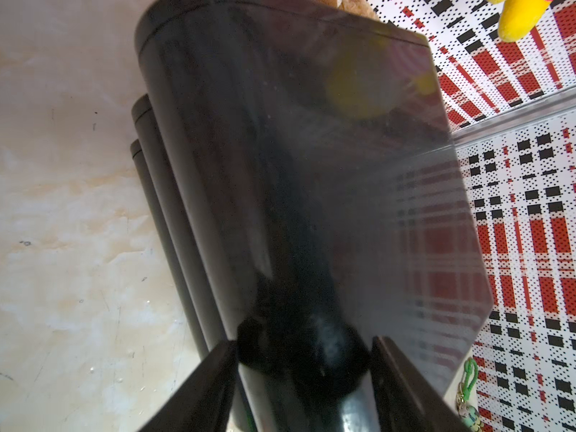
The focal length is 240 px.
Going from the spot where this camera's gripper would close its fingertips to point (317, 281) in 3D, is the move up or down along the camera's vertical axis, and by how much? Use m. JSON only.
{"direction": "up", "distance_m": 0.028}

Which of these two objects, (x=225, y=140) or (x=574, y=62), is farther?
(x=574, y=62)

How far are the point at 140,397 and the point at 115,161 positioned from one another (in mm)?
185

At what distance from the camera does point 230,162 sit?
88 mm

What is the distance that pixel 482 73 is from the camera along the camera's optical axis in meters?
0.431

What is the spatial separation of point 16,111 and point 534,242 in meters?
0.815

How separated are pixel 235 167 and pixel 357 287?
6.5cm

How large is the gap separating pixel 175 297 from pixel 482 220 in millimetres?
702

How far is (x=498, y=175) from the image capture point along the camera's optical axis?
0.565 metres

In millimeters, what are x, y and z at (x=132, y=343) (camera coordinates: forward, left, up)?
(206, 127, -98)

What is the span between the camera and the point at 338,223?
0.099 metres

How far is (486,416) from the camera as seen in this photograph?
22.21 inches

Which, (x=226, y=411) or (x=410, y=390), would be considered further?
(x=226, y=411)

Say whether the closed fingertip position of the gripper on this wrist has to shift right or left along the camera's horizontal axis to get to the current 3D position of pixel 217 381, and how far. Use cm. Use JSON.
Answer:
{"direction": "left", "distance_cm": 2.7}

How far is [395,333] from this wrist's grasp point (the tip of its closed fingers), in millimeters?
44

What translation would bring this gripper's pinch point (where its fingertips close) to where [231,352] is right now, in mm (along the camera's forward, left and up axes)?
(-6, 26, 3)

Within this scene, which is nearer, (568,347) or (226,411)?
(226,411)

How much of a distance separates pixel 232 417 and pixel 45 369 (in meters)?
0.146

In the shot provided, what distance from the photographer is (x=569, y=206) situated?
18.13 inches

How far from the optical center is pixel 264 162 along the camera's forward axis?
0.286 feet

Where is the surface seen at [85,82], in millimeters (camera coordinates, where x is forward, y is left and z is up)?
(210, 168, 104)

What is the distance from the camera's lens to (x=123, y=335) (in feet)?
0.670

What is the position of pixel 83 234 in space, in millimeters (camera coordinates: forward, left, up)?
(198, 159, -13)

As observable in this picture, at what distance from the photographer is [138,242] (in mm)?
216

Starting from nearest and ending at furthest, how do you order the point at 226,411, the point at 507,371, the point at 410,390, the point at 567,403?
the point at 410,390, the point at 226,411, the point at 567,403, the point at 507,371

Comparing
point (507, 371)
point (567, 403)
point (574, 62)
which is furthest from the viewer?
point (507, 371)

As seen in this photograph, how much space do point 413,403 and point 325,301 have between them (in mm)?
36
